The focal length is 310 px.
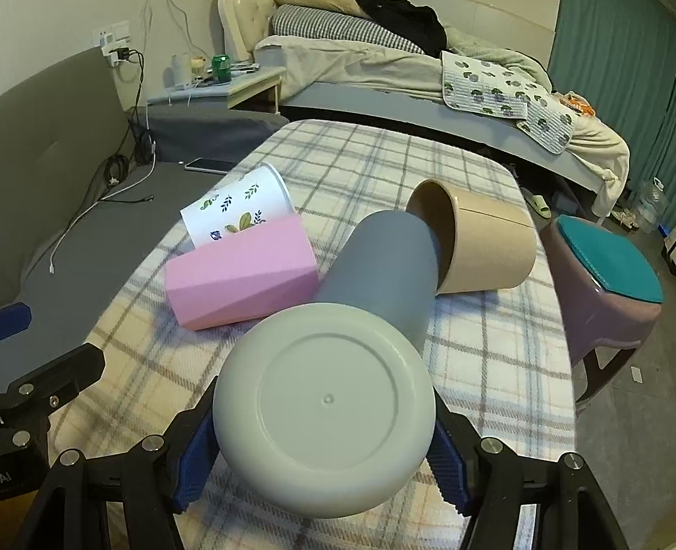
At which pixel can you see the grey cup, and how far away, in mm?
[382, 270], 165 mm

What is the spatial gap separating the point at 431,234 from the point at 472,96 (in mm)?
1290

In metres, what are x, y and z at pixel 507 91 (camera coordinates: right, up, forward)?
(0.747, 0.819, 1.033)

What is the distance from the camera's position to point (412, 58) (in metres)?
1.102

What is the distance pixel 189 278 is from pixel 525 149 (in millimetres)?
1517

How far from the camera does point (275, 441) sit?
7.1cm

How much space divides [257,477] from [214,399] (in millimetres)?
27

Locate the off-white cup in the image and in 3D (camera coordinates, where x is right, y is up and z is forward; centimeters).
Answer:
(325, 408), at (-0.3, -3.5, 7.7)

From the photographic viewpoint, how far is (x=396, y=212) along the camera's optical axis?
20.4 cm

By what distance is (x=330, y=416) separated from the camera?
0.076 m

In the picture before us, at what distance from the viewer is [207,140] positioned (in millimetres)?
746

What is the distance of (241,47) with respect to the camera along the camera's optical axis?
45.61 inches

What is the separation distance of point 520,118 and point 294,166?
4.071 ft

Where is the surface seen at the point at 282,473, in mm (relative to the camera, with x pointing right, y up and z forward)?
(-14, -50, 66)

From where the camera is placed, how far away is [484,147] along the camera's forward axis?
1.432m

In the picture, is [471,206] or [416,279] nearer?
[416,279]

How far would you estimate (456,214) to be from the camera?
0.604 feet

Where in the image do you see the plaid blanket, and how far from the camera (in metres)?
(488, 366), 0.201 metres

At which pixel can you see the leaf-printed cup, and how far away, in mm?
(242, 205), 218 mm

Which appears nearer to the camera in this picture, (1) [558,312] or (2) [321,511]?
(2) [321,511]

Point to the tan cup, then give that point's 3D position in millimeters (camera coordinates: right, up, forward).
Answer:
[483,245], at (98, 21, 192)

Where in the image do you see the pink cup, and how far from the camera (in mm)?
(242,277), 176 mm

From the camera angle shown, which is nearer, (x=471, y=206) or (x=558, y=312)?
(x=471, y=206)
